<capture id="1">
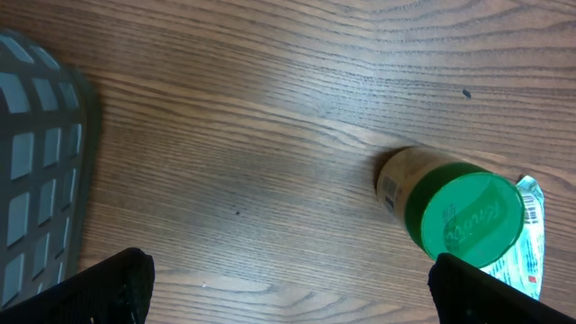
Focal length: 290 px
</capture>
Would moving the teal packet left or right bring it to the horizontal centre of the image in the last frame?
Left.
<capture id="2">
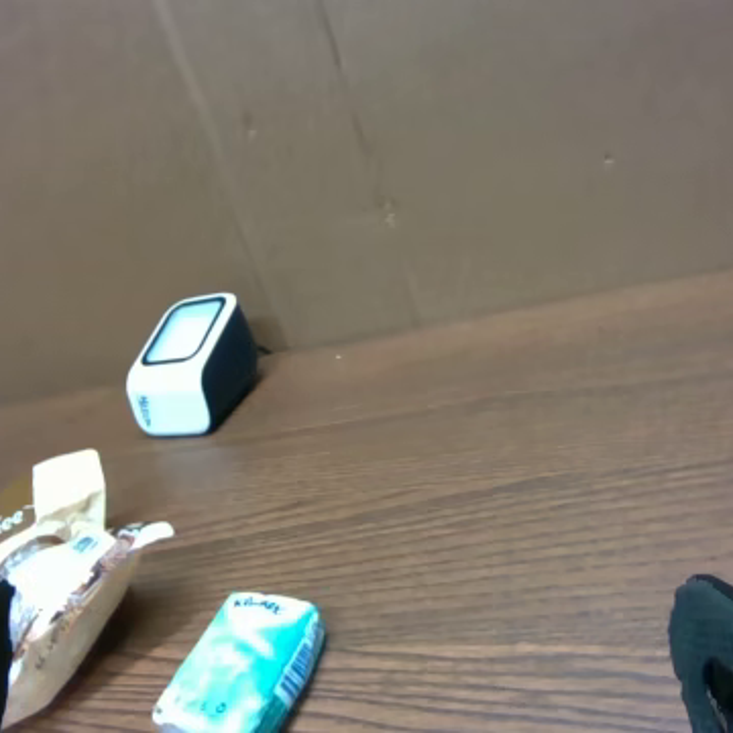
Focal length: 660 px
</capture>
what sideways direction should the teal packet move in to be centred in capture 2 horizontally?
Right.
